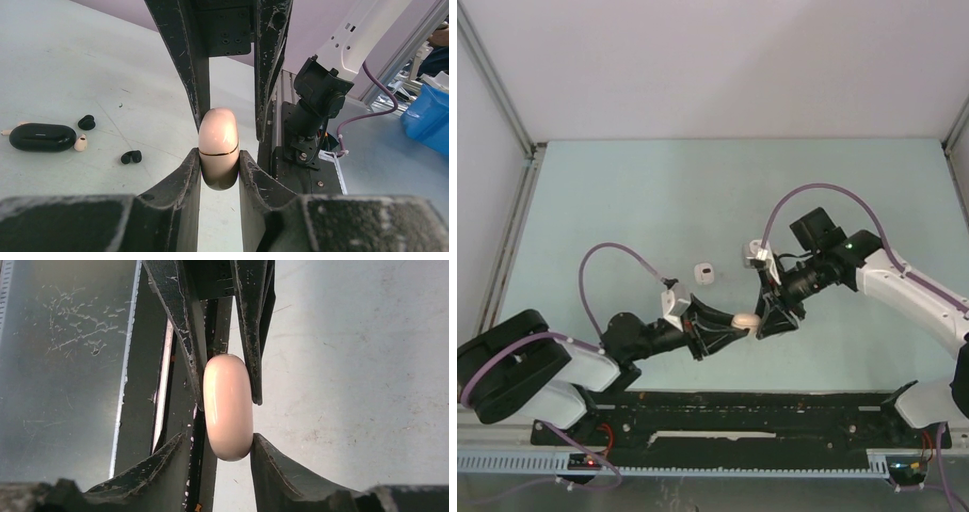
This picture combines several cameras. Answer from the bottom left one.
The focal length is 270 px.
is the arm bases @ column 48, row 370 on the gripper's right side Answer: Nope
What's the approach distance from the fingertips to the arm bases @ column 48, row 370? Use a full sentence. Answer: The fingertips would draw even with the arm bases @ column 48, row 370 after a forward move of 10.1 inches.
